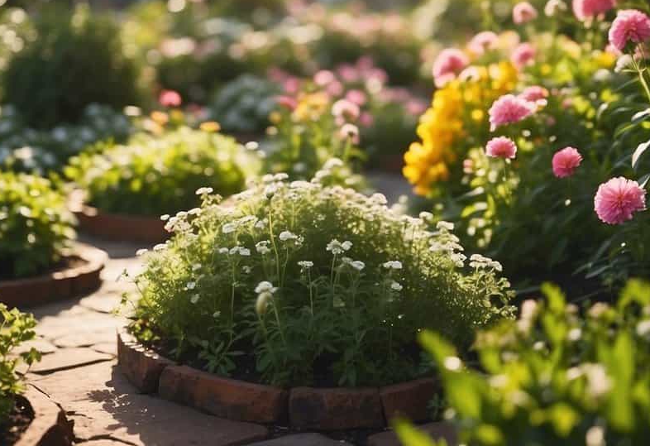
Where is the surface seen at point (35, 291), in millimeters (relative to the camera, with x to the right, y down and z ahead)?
(-1518, 359, 5430)

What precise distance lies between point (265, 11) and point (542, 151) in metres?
14.7

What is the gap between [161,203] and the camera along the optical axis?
23.0 feet

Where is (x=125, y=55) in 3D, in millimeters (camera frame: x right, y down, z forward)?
(-1976, -1652, 10183)

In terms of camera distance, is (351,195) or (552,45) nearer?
(351,195)

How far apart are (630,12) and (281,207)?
5.31ft

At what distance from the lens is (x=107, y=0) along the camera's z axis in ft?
162

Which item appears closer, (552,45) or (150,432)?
(150,432)

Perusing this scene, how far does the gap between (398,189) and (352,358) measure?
16.3 feet

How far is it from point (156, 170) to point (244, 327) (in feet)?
9.92

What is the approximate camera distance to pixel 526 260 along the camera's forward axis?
200 inches

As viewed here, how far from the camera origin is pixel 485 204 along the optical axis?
17.4ft

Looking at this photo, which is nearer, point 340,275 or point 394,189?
point 340,275

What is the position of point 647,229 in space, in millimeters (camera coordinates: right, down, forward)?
(1319, 27, 4223)

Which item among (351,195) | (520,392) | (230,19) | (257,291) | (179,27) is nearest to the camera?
(520,392)

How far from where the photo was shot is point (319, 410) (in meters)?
3.78

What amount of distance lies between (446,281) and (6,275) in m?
2.63

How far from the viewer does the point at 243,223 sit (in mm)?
4116

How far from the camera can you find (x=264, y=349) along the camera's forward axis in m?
4.05

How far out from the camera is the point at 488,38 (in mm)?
5890

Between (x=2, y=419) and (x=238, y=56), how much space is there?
34.7ft

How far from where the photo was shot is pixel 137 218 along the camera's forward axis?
6.93 metres

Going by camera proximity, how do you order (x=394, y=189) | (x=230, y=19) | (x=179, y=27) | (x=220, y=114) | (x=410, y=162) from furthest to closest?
(x=230, y=19) > (x=179, y=27) > (x=220, y=114) > (x=394, y=189) > (x=410, y=162)
